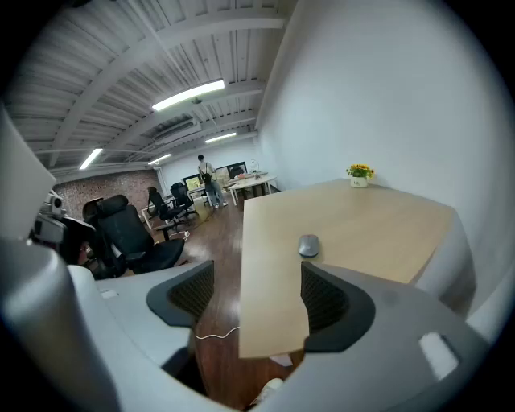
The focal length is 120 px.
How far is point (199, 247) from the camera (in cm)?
189.3
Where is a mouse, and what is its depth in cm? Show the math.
Location: (309, 245)
Endpoints: (298, 246), (319, 246)
Size in the image = 319 − 298 = 21 px
Actual size ≈ 6.0 cm
Depth = focal length × actual size ÷ size in the image = 120 × 6.0 ÷ 21 = 34.3 cm
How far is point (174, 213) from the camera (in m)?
2.597
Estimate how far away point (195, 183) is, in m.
5.663
